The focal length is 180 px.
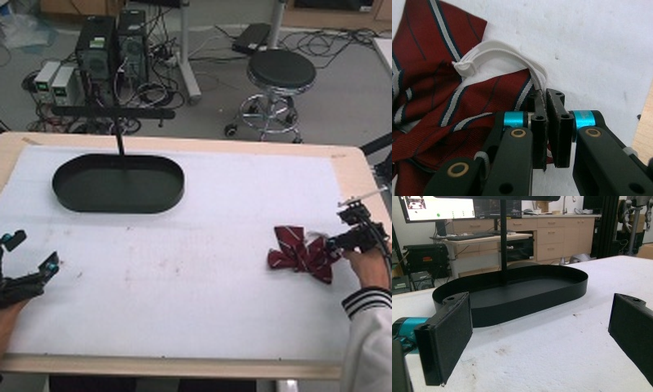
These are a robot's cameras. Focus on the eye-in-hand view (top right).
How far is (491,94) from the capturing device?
11.1cm

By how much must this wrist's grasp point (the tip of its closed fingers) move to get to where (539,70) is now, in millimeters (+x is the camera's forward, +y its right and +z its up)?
(1, 0, 24)

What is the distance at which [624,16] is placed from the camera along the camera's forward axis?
0.389 ft

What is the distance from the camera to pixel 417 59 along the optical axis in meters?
0.114

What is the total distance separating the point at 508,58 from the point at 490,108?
0.114 ft

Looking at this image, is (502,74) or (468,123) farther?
(502,74)

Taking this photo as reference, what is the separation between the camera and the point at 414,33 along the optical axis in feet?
0.376

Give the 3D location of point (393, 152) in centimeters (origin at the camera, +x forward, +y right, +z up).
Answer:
(8.5, -6.2, -2.6)

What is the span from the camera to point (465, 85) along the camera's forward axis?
0.379 feet

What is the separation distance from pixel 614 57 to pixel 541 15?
56 millimetres

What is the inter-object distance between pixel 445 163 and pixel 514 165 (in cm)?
2.2

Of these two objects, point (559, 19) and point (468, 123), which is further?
point (559, 19)

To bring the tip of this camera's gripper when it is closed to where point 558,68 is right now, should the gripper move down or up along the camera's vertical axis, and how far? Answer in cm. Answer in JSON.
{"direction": "up", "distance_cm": 2.6}

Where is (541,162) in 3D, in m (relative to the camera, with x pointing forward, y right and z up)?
(0.080, 0.009, -0.029)

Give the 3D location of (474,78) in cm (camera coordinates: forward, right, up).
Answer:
(11.6, -3.1, 1.3)

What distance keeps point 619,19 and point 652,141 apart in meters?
0.086

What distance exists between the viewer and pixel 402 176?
88 mm

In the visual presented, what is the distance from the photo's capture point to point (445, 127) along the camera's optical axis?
104mm

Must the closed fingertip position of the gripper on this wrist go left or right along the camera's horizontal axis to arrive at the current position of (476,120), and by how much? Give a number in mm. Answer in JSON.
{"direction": "left", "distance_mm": 35}

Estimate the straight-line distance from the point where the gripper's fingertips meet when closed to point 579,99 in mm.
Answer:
27

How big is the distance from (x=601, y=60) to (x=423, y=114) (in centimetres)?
11.9

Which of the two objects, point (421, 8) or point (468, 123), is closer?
point (468, 123)

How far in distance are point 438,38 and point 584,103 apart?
0.103m

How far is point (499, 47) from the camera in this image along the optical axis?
11.4 cm

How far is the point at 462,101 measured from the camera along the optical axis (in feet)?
0.366
